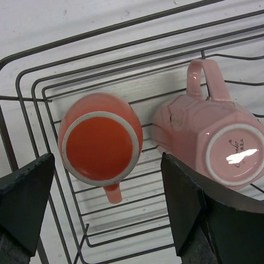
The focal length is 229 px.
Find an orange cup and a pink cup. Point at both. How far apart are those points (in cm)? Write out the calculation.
Orange cup: pixel (100, 140), depth ≈ 17.1 cm
Pink cup: pixel (214, 140), depth ≈ 16.8 cm
Offset across the image ≈ 8.4 cm
Depth offset = 17.1 − 16.8 = 0.3 cm
Straight-line distance = √(offset across the image² + depth offset²) = √(8.4² + 0.3²) = 8.4 cm
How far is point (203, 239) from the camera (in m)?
0.077
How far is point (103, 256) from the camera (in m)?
0.324
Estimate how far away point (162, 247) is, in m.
0.326
